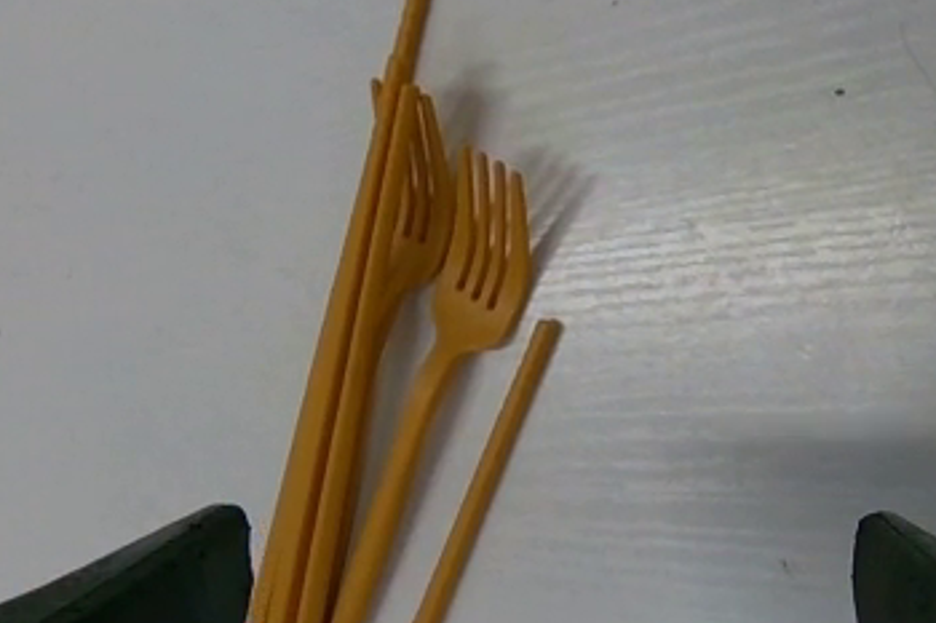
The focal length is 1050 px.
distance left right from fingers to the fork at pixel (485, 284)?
Lining my fingers up with the fork at pixel (485, 284) takes a sideways move of 1.8cm left.
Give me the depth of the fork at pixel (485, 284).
Looking through the camera, the fork at pixel (485, 284) is about 24.2cm away.
